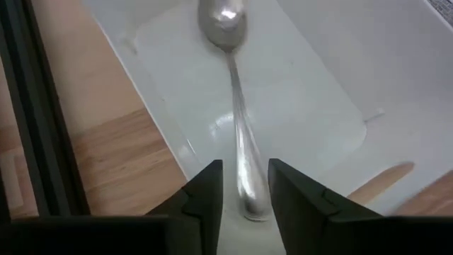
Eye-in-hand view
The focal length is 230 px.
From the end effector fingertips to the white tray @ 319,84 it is 111 millimeters.
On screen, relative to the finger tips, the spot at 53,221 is lower.
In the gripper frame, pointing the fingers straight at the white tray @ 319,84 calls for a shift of 63 millimeters to the right and 27 millimeters up.
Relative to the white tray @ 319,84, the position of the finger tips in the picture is lower.
